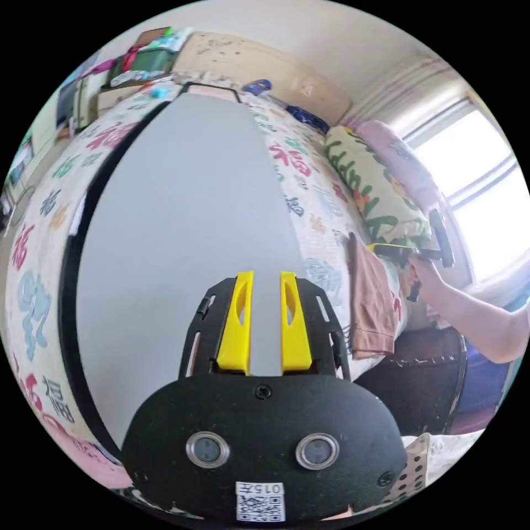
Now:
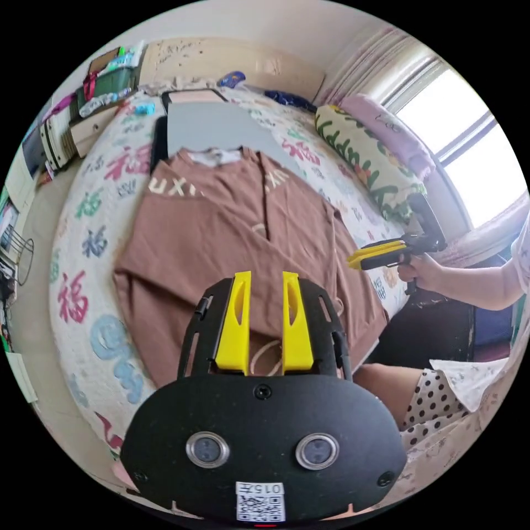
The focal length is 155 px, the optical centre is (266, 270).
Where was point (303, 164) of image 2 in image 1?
[285, 169]
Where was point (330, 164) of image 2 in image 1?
[323, 180]
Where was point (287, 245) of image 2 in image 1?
[205, 246]
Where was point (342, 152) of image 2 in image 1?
[344, 174]
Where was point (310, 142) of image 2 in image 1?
[309, 156]
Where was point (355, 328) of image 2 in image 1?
hidden
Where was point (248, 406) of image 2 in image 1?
on the gripper
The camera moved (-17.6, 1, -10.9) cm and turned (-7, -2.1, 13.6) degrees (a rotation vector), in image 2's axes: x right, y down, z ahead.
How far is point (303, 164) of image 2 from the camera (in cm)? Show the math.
In image 1: (285, 169)
Lens distortion: too large to triangulate
Depth by eye ≈ 58.8 cm
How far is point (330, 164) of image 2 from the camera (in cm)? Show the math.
In image 1: (323, 180)
Lens distortion: too large to triangulate
Depth by eye ≈ 72.5 cm
